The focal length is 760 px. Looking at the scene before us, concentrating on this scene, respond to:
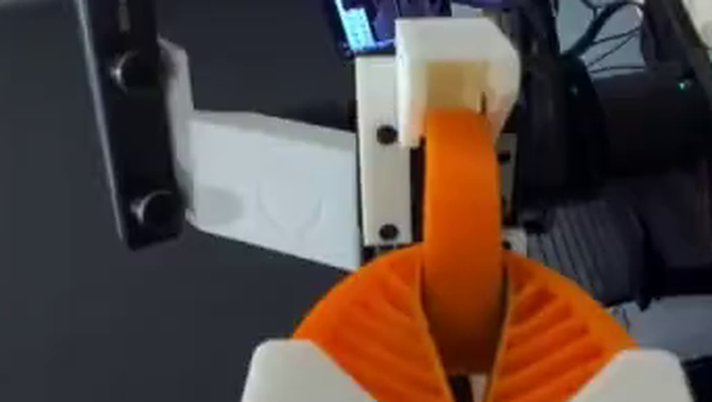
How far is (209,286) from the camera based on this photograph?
264.2 cm

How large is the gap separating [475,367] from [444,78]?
0.09 metres

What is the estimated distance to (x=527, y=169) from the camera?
0.39 metres

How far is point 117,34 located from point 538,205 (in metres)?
0.22

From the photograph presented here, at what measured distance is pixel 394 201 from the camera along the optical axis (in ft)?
0.94

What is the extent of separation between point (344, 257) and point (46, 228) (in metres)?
2.86

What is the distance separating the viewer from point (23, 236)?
294.4 centimetres

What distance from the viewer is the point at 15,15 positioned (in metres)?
3.84

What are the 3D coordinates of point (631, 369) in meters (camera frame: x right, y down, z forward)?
(0.056, 0.035, 0.149)

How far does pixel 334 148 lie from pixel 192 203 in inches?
3.20

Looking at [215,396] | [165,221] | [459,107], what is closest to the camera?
[459,107]

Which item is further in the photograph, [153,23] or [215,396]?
[215,396]

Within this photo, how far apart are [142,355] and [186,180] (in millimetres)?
2278

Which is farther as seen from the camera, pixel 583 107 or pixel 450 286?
pixel 583 107

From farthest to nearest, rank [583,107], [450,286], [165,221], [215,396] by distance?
[215,396]
[583,107]
[165,221]
[450,286]

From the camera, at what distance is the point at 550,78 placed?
399 mm

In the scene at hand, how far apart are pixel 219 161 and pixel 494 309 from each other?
7.46 inches

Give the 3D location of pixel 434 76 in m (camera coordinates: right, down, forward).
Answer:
(0.023, -0.036, 0.222)

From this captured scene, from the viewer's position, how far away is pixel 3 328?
267.5 centimetres

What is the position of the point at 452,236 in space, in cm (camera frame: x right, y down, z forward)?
(2.4, 0.9, 18.3)

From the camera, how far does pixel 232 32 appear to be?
141.87 inches

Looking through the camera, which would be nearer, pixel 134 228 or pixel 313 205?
pixel 313 205

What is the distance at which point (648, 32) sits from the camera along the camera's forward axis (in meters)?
0.49
